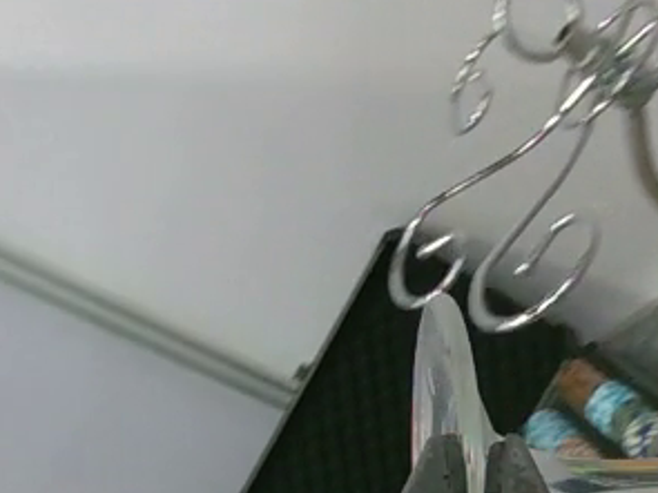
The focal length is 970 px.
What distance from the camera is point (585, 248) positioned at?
2.890 feet

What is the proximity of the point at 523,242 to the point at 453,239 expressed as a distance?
6.5cm

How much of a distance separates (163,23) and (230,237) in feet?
0.791

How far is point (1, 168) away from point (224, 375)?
32.2 cm

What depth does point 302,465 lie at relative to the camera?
91.7 cm

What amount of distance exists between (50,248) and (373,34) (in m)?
0.469

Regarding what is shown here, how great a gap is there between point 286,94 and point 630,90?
1.655 ft

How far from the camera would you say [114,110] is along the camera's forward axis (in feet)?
2.989

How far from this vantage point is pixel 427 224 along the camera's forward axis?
0.909 metres

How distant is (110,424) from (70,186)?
10.03 inches

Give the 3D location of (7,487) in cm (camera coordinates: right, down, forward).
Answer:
(-30.8, 23.7, 98.2)

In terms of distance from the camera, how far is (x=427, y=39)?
2.523 feet

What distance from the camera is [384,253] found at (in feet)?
2.956

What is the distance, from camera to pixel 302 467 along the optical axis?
91.7 centimetres

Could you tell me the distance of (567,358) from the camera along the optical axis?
848mm

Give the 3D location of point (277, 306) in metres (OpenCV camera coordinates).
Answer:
(-0.051, 0.066, 1.056)

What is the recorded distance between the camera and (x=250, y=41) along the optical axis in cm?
81.8

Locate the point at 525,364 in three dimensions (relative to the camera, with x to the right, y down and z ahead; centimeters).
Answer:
(18.1, 10.8, 86.4)
